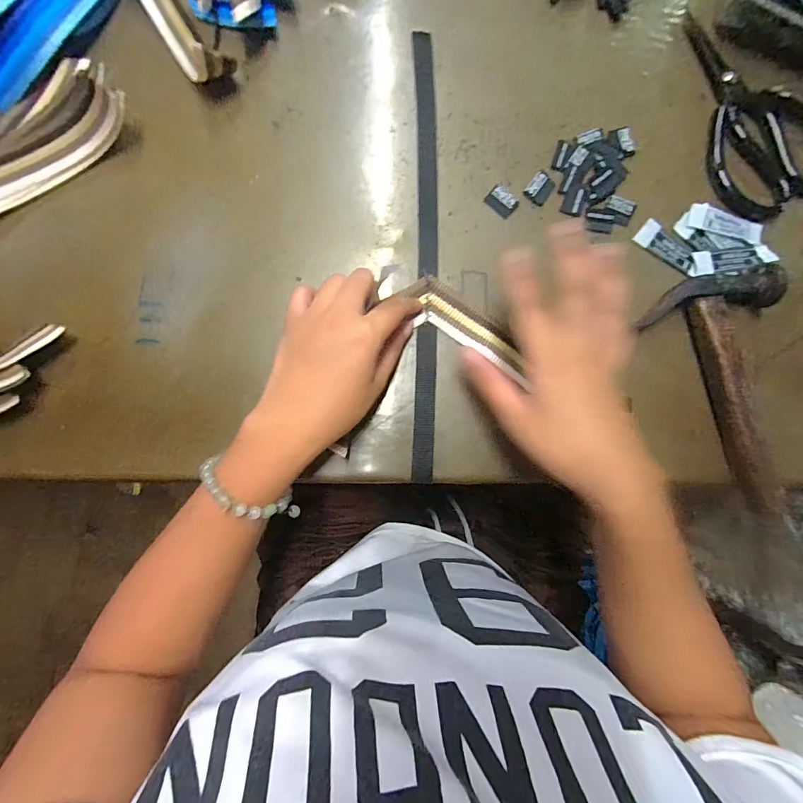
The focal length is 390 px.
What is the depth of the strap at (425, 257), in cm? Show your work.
Endpoints: (425, 30), (423, 484)
True size ≈ 36.3 cm
Size in the image = √((425 − 423)² + (484 − 30)²) = 454 px
Depth = focal length × true size ÷ size in the image = 390 × 36.3 ÷ 454 = 31.2 cm
